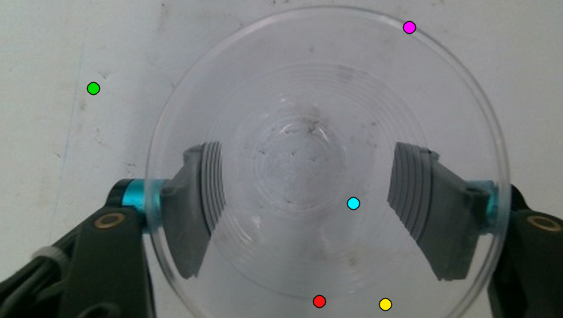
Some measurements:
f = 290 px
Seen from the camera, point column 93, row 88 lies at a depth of 14.9 cm.
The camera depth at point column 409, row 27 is 14.1 cm.
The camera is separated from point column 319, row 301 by 14.2 cm.
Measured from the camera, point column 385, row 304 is 14.9 cm away.
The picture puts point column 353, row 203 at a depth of 14.9 cm.
